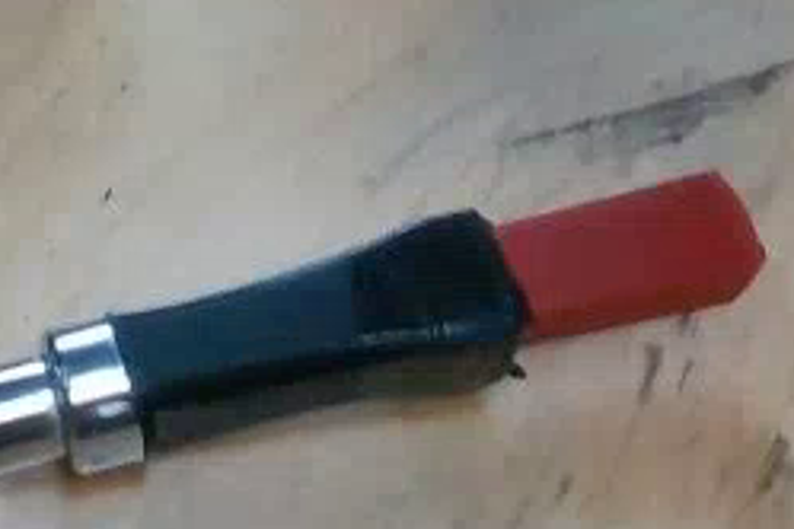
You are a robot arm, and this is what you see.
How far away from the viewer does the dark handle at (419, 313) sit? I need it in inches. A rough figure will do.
About 13 inches.
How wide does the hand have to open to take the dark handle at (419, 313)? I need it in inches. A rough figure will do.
About 1 inch.
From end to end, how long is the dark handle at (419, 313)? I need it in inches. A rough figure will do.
About 3 inches.
